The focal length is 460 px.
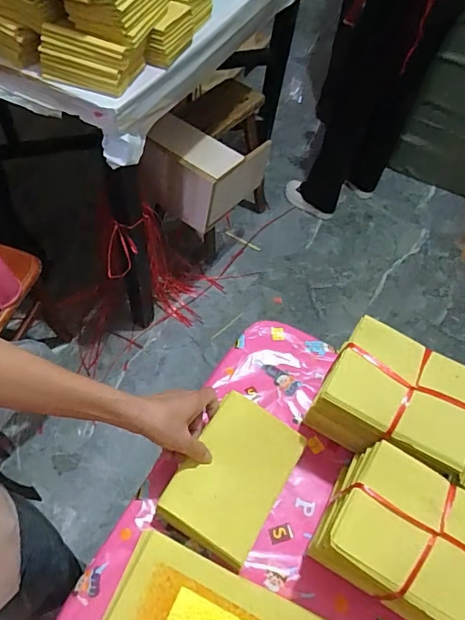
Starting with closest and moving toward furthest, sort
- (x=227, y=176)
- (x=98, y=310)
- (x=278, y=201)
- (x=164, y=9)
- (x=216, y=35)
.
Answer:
1. (x=164, y=9)
2. (x=216, y=35)
3. (x=227, y=176)
4. (x=98, y=310)
5. (x=278, y=201)

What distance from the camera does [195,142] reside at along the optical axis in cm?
128.2

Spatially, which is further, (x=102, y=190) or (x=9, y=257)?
(x=102, y=190)

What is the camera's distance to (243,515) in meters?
0.510

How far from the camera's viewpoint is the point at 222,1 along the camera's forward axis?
104.6cm

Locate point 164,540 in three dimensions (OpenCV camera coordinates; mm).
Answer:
(-77, 262, 510)

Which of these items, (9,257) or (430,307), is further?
(430,307)

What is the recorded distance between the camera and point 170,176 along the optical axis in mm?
1288

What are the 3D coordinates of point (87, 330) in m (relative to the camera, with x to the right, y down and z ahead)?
(-0.481, 0.069, 1.486)

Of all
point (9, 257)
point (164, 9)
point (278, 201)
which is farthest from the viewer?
point (278, 201)

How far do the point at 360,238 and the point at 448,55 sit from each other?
628 millimetres

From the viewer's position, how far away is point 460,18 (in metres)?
1.378

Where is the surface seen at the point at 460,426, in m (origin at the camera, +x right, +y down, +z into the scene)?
(0.245, 0.126, 0.500)

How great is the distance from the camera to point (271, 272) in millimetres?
1649

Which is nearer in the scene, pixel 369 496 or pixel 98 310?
pixel 369 496

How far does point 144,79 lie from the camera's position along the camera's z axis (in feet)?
2.870

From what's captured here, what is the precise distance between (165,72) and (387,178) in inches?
48.31

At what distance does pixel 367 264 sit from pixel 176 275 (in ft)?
2.283

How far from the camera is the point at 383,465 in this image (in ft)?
1.575

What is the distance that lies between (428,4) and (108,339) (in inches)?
51.54

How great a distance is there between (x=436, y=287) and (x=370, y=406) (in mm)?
1287

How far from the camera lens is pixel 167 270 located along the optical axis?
1.584 metres

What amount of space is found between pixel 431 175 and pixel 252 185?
0.825m
